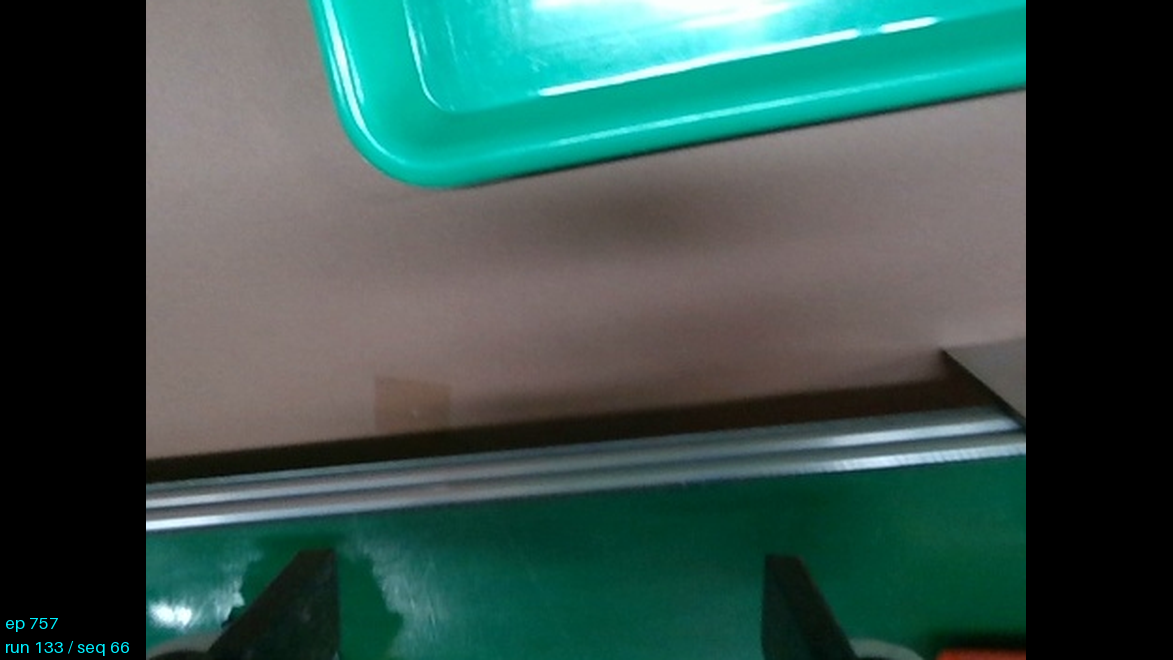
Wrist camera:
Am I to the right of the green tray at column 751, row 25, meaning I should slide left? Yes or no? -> no
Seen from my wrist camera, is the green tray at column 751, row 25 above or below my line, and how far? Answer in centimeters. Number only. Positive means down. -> -13.9
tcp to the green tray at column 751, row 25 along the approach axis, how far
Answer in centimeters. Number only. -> 7.5
